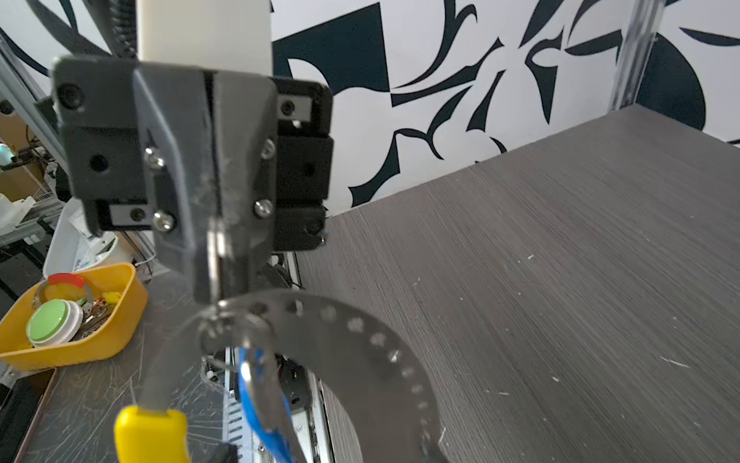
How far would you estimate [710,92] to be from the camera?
0.690 m

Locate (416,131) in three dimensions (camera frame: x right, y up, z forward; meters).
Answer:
(0.084, 0.183, 0.744)

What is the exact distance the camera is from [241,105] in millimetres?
110

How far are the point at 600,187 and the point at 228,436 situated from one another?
2.136 ft

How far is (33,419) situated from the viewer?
0.461 metres

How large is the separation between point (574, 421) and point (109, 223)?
1.436ft

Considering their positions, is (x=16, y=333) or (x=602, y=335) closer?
(x=602, y=335)

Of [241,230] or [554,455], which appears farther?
[554,455]

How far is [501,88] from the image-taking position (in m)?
0.749

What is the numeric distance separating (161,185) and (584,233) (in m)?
0.586

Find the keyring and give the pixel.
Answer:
[371,352]

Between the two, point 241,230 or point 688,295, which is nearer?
point 241,230

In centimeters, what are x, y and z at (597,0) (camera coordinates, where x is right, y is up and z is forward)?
(38.9, 37.5, 71.0)

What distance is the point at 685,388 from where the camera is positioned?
39.3cm

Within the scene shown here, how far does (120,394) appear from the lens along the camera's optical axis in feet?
1.566

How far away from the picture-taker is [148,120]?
103 mm

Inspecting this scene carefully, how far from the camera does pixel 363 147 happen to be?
0.727m

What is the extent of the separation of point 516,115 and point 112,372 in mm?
865
